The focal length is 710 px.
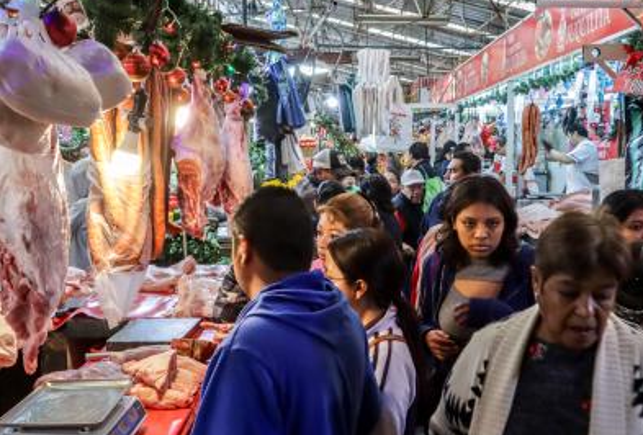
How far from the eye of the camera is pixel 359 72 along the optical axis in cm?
1322

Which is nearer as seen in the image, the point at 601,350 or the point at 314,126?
the point at 601,350

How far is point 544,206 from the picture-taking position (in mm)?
7181

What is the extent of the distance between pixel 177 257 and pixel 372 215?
2657 mm

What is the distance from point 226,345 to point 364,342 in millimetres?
464

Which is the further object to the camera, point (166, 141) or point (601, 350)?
point (166, 141)

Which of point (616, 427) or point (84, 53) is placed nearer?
point (616, 427)

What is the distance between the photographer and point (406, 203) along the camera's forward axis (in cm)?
737

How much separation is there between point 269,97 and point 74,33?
4.72m

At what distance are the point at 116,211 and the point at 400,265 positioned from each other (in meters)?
1.37

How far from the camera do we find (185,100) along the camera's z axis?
12.0ft

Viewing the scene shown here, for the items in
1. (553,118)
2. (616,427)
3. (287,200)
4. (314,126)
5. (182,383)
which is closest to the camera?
(616,427)

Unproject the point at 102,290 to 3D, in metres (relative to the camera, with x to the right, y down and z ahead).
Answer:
(-1.09, 0.36, 3.51)

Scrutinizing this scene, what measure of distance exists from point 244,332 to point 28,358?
0.72m

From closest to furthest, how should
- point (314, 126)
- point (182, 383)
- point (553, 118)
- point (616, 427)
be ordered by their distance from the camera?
point (616, 427), point (182, 383), point (553, 118), point (314, 126)

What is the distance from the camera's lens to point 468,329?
306cm

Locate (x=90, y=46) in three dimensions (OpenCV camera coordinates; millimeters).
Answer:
(-701, -520, 2142)

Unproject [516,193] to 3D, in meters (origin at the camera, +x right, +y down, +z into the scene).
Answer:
(2.83, -0.35, 10.25)

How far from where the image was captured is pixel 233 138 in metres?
4.57

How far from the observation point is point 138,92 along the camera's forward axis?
3.14 meters

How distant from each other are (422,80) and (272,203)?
26.2 metres

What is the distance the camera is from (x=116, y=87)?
2.20 metres

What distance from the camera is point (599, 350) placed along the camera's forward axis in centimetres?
183
